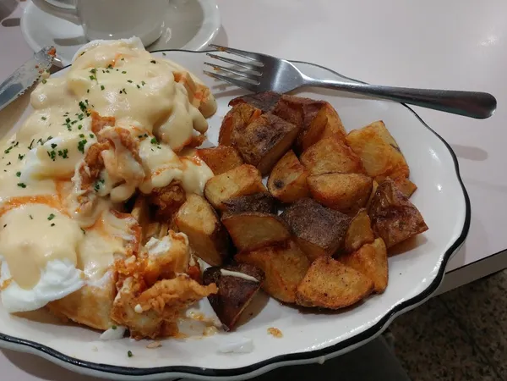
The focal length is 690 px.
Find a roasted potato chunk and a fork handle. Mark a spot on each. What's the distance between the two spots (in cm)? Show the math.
Roasted potato chunk: at (332, 285), depth ≈ 35.4 cm
Fork handle: at (422, 96), depth ≈ 43.1 cm
Gap in the image plane ≈ 13.0 cm
Depth gap = 43.1 - 35.4 = 7.7 cm
Distance = √(gap in the image plane² + depth gap²) = √(13.0² + 7.7²) = 15.1 cm
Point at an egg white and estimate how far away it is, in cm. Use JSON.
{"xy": [44, 289], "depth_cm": 34.3}
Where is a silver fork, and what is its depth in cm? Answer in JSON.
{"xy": [292, 80], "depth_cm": 48.1}
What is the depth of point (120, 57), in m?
0.441
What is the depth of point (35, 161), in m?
0.380
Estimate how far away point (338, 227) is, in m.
0.374
